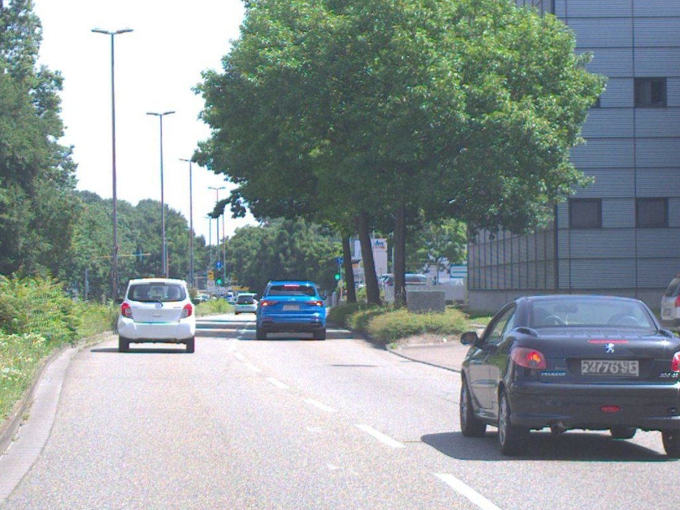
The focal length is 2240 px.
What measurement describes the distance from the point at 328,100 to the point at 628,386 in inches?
1829

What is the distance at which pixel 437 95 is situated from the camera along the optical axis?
62.2 m

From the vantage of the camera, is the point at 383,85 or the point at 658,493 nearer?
the point at 658,493

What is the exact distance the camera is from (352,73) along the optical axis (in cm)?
6360

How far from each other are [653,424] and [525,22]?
160 feet

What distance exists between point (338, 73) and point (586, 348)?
152ft

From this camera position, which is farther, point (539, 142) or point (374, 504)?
point (539, 142)

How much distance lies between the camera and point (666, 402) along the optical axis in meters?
17.8

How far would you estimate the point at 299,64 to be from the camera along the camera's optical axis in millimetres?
63634

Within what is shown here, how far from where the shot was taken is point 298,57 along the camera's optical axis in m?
63.7

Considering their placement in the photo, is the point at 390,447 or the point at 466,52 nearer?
the point at 390,447

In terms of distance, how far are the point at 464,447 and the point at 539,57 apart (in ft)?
146

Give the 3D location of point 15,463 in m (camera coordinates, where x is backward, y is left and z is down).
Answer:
(-18.20, 2.65, 1.69)

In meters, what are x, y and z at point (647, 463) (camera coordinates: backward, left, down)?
(-19.15, -2.63, 1.77)

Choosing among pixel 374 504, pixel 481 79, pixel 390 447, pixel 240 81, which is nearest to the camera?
pixel 374 504

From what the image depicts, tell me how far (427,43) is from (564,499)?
155 feet

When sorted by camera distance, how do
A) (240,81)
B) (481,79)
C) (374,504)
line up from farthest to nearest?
(240,81) → (481,79) → (374,504)

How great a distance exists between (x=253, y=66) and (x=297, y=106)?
411 centimetres

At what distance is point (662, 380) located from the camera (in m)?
18.0

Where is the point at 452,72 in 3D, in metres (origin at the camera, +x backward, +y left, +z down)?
(-62.58, -3.12, -5.04)

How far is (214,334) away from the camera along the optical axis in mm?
45594

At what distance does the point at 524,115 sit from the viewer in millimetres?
61749

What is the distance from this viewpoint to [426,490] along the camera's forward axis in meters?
16.3
